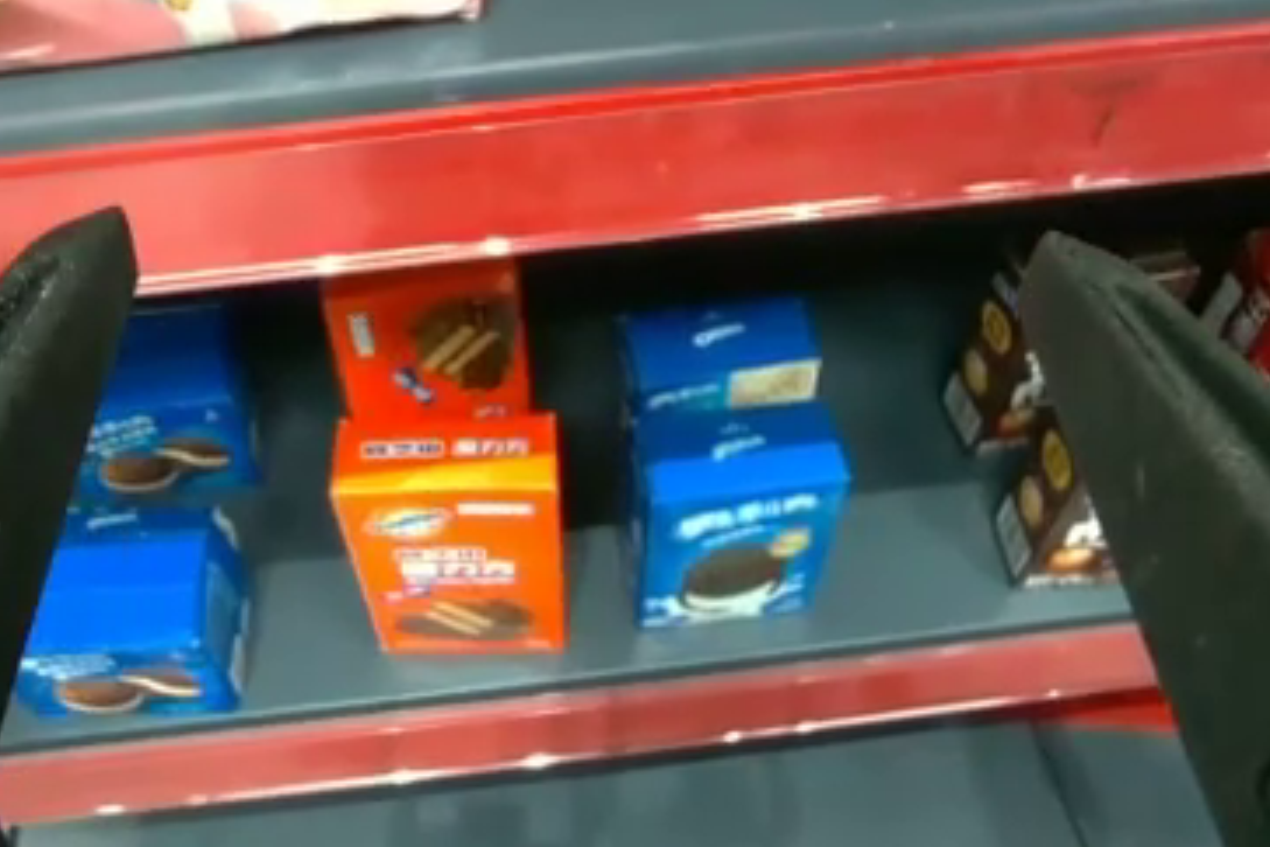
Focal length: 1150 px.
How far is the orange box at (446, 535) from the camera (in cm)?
51.3
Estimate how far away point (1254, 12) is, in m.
0.296
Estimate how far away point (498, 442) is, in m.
0.496
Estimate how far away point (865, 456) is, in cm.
67.3
